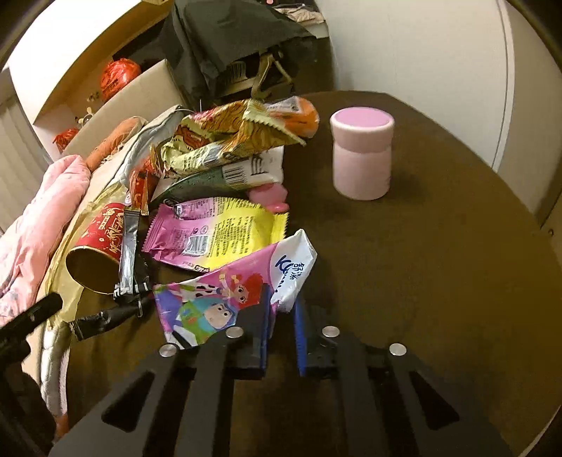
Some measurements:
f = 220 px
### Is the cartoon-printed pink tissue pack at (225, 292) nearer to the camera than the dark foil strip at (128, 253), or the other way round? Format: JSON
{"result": "cartoon-printed pink tissue pack"}

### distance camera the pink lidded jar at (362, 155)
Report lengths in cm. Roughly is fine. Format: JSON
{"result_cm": 15}

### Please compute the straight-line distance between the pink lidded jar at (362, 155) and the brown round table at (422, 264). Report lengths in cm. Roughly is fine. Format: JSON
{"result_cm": 9}

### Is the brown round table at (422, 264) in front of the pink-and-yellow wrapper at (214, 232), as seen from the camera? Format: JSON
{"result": true}

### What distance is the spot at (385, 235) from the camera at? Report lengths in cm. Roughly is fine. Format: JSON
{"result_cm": 15}

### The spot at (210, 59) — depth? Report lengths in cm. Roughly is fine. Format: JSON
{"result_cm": 68}

